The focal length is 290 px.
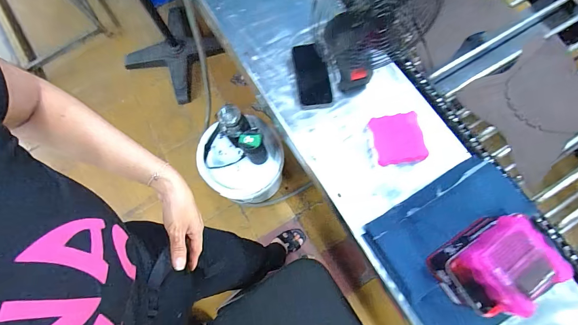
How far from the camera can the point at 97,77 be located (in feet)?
5.032

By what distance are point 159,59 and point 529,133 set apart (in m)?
1.548

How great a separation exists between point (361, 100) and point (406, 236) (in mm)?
298

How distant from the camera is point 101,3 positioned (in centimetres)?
160.9

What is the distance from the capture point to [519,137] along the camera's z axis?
62.1cm

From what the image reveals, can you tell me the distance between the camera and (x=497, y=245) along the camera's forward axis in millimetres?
429

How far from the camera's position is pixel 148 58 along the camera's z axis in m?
1.491

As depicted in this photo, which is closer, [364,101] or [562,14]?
[364,101]

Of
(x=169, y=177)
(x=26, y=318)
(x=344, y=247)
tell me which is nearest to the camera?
(x=26, y=318)

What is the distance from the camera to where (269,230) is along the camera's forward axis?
4.189ft

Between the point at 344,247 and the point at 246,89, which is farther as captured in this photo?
the point at 246,89

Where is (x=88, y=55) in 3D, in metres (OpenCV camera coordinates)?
(-1.106, -0.587, 1.592)

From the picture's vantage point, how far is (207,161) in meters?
1.013

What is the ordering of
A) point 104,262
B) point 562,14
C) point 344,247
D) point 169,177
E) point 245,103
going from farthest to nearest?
point 245,103
point 344,247
point 562,14
point 169,177
point 104,262

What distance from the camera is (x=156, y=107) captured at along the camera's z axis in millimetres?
1501

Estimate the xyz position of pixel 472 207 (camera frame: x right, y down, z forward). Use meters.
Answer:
(0.367, 0.090, 0.577)

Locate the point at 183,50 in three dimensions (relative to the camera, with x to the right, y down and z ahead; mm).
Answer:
(-533, -568, 1462)

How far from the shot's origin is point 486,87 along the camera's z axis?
0.655 m

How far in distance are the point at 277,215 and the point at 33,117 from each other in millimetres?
1042

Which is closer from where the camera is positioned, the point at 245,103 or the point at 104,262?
the point at 104,262

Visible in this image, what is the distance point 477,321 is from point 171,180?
0.566 meters

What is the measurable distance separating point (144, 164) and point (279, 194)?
0.970 meters

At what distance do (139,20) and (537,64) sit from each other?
169.8 centimetres
